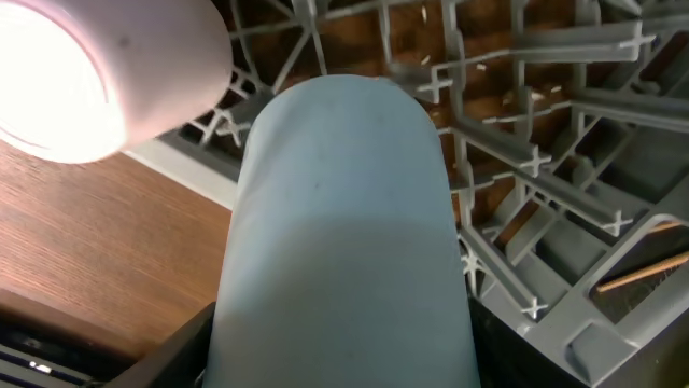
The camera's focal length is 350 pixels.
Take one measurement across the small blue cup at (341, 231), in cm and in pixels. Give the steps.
Actual span ≈ 5.8 cm
Endpoints: (229, 231), (454, 231)
Span in pixels = 454 - 229 = 225 px
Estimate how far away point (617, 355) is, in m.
0.175
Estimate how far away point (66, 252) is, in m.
0.241
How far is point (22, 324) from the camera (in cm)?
26.1
